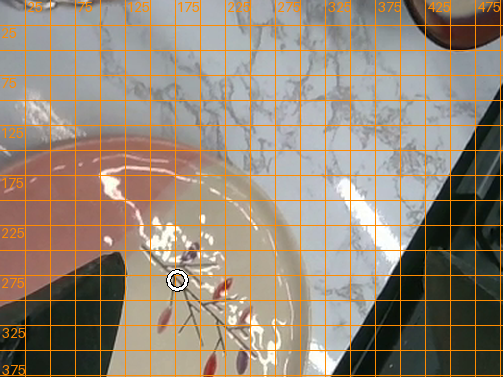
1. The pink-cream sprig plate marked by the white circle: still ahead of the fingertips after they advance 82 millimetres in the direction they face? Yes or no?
no
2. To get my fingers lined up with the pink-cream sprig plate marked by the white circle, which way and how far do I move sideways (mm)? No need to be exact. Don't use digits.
left forty-six millimetres
